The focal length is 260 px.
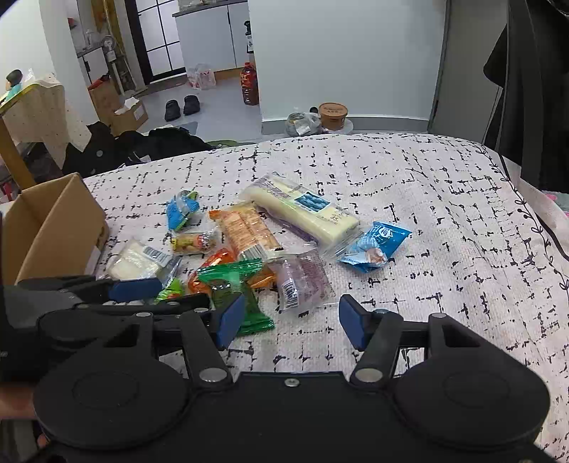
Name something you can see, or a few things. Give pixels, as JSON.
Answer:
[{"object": "cardboard box", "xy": [52, 228]}]

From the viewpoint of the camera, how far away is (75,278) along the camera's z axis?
0.533ft

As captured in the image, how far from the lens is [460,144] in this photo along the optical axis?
338 mm

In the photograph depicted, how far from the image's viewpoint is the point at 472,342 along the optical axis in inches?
2.52

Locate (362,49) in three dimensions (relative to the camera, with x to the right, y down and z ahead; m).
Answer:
(0.334, -0.871, 1.000)

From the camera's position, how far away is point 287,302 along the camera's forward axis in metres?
0.192

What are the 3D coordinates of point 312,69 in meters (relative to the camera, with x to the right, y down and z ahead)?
(0.100, -0.793, 1.108)

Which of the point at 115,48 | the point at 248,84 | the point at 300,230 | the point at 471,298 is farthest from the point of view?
the point at 115,48

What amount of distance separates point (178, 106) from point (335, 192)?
1790 millimetres

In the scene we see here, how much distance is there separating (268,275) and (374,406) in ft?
0.604

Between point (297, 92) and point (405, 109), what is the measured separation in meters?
0.582

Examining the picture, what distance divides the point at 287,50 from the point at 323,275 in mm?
1224

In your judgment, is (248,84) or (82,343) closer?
(82,343)

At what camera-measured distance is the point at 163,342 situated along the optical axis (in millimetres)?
77

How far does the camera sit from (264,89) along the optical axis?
1.204 meters

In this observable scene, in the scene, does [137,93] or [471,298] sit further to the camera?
[137,93]

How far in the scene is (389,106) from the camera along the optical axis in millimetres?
1221

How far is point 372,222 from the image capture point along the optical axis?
26.1cm
